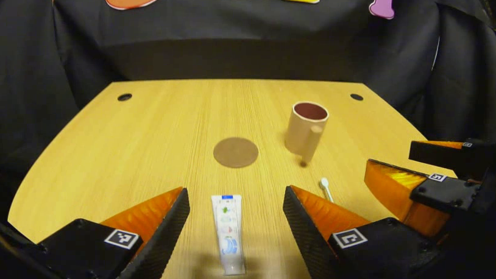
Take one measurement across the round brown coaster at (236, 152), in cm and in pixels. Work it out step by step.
Physical size ~ 8.8 cm
Opposite edges: (213, 152), (258, 152)
Apparent size = 258 - 213 = 45 px
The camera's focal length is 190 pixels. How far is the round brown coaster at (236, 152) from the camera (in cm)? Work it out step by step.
Depth = focal length * physical size / apparent size = 190 * 8.8 / 45 = 37.2 cm
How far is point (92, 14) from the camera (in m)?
0.466
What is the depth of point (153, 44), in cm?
57.9
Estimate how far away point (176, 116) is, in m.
0.482
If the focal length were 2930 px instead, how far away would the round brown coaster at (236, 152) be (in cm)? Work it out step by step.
Depth = focal length * physical size / apparent size = 2930 * 8.8 / 45 = 573.0 cm
